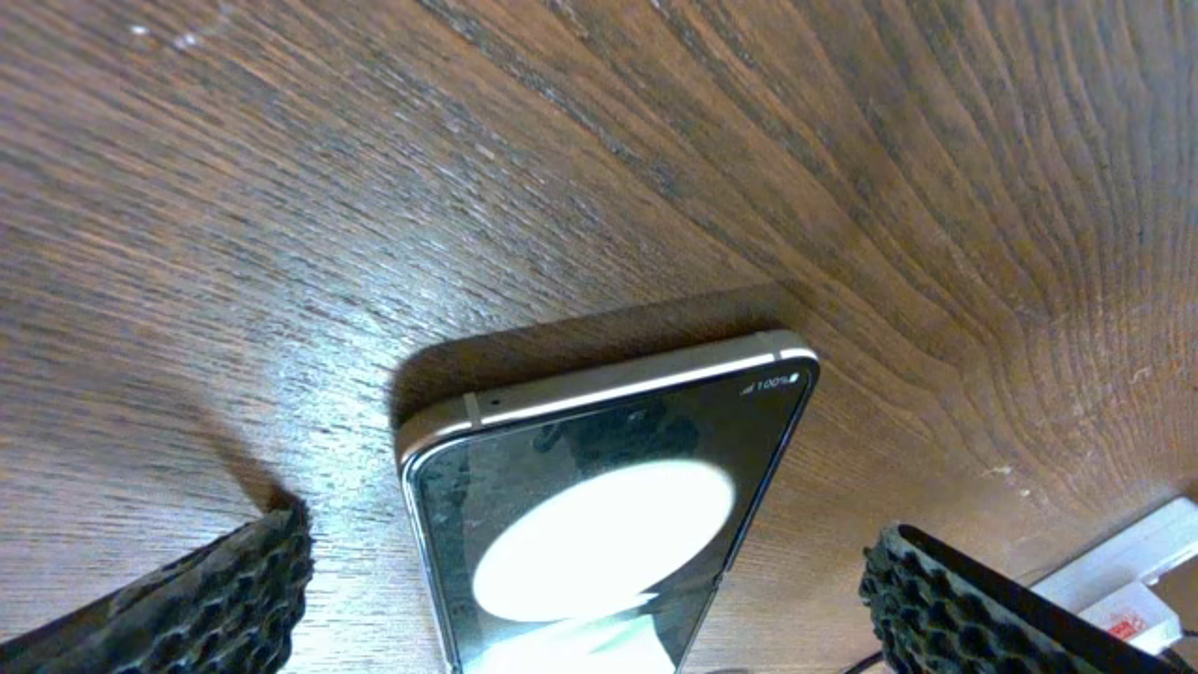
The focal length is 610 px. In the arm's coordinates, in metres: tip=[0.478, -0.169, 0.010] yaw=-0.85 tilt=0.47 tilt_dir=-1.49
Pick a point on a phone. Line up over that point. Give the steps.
Phone: pixel (584, 476)
Spot straight below the gripper: (567, 491)
Gap right in the image ≈ 0.003 m
Gap up in the image ≈ 0.003 m
Image right, in the arm's axes = (cos(yaw), sin(yaw)) = (cos(-0.85), sin(-0.85)) = (0.660, -0.751)
Image up, in the arm's axes = (-sin(yaw), cos(yaw)) = (0.751, 0.660)
Move = gap right × image right + gap up × image up = 0.003 × (0.660, -0.751) + 0.003 × (0.751, 0.660) = (0.004, 0.000) m
New position = tip + move = (0.478, -0.169) + (0.004, 0.000) = (0.482, -0.169) m
Length of the move = √(0.004² + 0.000²) = 0.004 m
Lined up already (within 0.02 m)? 0.004 < 0.02, so yes
